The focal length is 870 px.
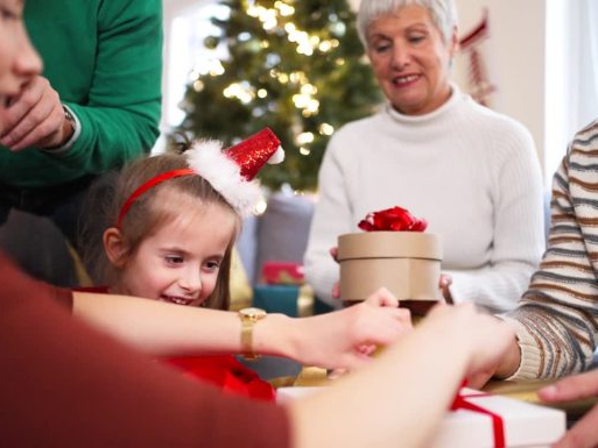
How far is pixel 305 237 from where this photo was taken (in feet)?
16.3

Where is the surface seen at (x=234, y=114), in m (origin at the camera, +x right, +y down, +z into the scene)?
(-0.36, -0.62, 4.94)

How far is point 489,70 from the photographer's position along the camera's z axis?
4562mm

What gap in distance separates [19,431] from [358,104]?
4455 millimetres

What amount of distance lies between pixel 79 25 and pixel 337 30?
3.35 m

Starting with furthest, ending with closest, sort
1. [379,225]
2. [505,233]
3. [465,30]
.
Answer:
[465,30] > [505,233] > [379,225]

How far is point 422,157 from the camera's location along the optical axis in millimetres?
2528

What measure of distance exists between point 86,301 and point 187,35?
23.2ft

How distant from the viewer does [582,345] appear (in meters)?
1.50

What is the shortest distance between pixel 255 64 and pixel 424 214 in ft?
8.88

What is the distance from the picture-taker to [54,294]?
1124mm

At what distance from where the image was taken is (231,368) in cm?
131

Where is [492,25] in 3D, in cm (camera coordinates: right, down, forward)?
(101, -104, 454)

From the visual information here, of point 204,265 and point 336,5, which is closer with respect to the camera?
point 204,265

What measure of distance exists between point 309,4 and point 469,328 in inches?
170

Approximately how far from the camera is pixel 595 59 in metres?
4.29

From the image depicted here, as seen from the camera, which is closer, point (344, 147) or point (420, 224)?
point (420, 224)

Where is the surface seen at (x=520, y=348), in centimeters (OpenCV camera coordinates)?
(35, 19, 136)

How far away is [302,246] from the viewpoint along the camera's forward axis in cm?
496

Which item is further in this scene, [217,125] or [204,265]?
[217,125]

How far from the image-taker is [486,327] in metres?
0.76

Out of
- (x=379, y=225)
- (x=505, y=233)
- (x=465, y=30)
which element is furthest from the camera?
(x=465, y=30)

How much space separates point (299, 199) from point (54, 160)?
340 centimetres
